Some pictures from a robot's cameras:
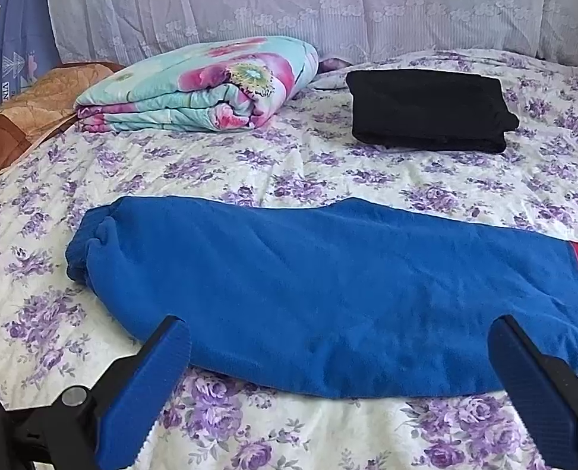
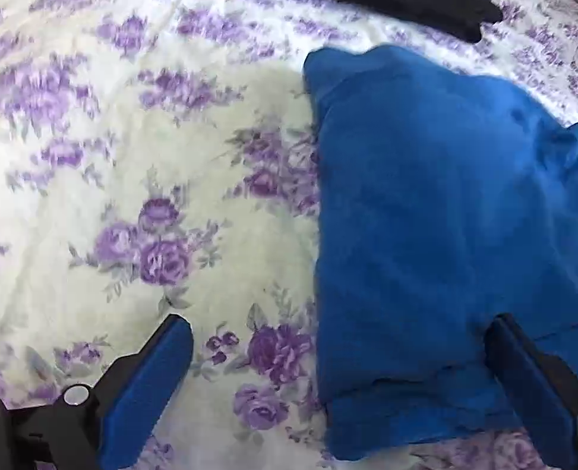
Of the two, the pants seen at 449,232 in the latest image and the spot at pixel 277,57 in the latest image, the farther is the spot at pixel 277,57 in the latest image.
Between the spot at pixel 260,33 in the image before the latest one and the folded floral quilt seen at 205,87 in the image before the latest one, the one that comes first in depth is the folded floral quilt seen at 205,87 in the image before the latest one.
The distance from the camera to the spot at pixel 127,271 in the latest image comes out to 11.7 cm.
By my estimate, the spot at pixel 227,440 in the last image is 9.3 cm from the camera.
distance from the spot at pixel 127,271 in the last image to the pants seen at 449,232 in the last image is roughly 11.0 cm
